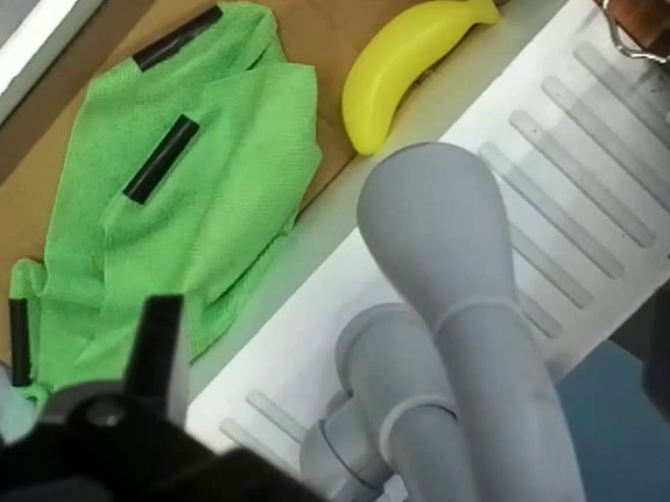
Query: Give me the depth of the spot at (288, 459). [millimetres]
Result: 397 millimeters
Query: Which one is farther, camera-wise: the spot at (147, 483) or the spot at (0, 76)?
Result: the spot at (0, 76)
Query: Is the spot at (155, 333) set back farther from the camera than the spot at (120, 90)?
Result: no
